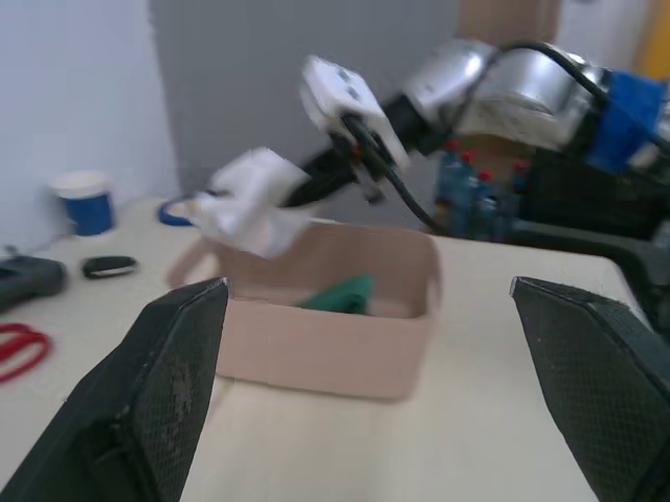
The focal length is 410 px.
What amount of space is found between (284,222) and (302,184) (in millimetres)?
42

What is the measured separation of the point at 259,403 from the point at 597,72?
1.196 feet

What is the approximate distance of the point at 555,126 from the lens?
297mm

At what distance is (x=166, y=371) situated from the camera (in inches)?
2.53

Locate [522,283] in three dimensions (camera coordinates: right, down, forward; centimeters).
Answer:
(4.4, 0.8, 9.7)

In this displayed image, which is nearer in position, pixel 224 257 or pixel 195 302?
pixel 195 302

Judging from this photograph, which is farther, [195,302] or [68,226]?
[68,226]

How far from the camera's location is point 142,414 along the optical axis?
2.24 inches

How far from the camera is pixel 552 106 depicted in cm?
29.0

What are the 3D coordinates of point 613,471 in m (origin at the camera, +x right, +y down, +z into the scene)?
(0.045, 0.036, 0.065)

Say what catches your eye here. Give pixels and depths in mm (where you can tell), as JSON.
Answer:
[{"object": "white sock", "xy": [252, 200], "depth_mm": 323}, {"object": "container", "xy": [315, 346]}]

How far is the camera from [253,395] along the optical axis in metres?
0.363

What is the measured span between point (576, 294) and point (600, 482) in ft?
0.106

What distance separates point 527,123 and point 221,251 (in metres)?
0.309

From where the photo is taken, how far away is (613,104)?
0.914ft

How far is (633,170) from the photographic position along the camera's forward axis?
11.72 inches

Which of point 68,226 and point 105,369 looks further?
point 68,226

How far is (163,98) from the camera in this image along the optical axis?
796mm
